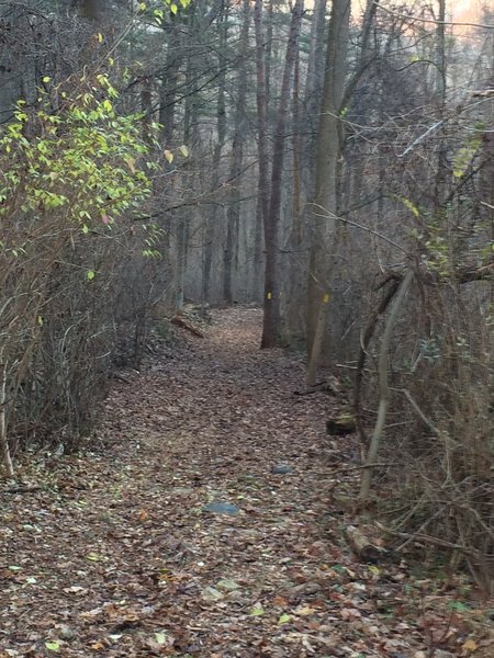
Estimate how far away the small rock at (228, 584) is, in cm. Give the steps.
Endpoints: (216, 585), (239, 585)
Physical span ≈ 16.8 cm
Span in the image = 239 - 216 = 23 px
Focal length ≈ 680 px
Distance = focal length * physical span / span in the image = 680 * 16.8 / 23 = 496.7 cm
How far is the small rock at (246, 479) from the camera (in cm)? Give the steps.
Endpoints: (237, 477), (256, 481)
Physical span ≈ 22.0 cm
Span in the image = sqrt((256 - 237)^2 + (481 - 477)^2) = 19 px
Distance = focal length * physical span / span in the image = 680 * 22.0 / 19 = 787.4 cm
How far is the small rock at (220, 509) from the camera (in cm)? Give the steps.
Endpoints: (205, 506), (239, 510)
Physical span ≈ 33.4 cm
Span in the image = sqrt((239 - 205)^2 + (510 - 506)^2) = 34 px
Distance = focal length * physical span / span in the image = 680 * 33.4 / 34 = 668.0 cm
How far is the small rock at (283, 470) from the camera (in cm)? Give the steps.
Endpoints: (271, 469), (292, 469)
Physical span ≈ 25.2 cm
Span in the image = 292 - 271 = 21 px
Distance = focal length * physical span / span in the image = 680 * 25.2 / 21 = 816.0 cm
